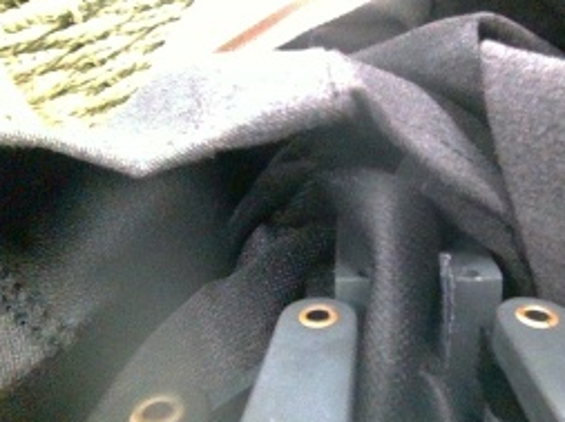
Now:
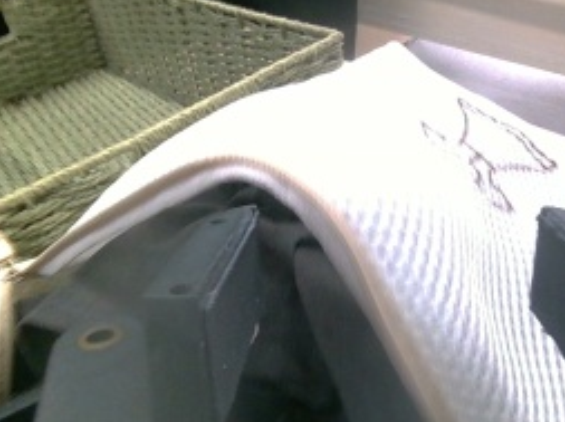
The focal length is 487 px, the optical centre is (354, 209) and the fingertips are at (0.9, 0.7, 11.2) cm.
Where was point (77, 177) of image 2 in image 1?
out of view
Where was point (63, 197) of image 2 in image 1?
[120, 14]
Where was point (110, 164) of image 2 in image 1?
out of view
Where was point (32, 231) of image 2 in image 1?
[83, 56]
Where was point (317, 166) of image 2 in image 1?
out of view
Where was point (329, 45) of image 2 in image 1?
out of view
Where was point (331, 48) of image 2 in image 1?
out of view
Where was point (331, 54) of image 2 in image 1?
out of view
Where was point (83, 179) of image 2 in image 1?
out of view
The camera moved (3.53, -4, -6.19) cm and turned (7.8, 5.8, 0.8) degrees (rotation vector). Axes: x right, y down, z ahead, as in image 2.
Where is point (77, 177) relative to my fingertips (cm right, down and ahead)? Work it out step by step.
Match in image 1: out of view, so can't triangulate
Depth by eye ≈ 22.8 cm
Right of the camera = (x - centre x) × depth / focal length = (77 - 354) × 22.8 / 487 = -13.0 cm
Down from the camera = (y - centre y) × depth / focal length = (177 - 209) × 22.8 / 487 = -1.5 cm
From the fingertips = (right, down, depth) - fingertips = (-13.0, -1.5, 22.8) - (0.9, 0.7, 11.2) = (-13.9, -2.2, 11.6) cm
Between the fingers? no
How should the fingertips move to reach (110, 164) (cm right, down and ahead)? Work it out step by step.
Match in image 1: out of view, so can't triangulate
Depth by eye ≈ 23.7 cm
Right of the camera = (x - centre x) × depth / focal length = (110 - 354) × 23.7 / 487 = -11.9 cm
Down from the camera = (y - centre y) × depth / focal length = (164 - 209) × 23.7 / 487 = -2.2 cm
From the fingertips = (right, down, depth) - fingertips = (-11.9, -2.2, 23.7) - (0.9, 0.7, 11.2) = (-12.8, -2.9, 12.5) cm
Between the fingers? no
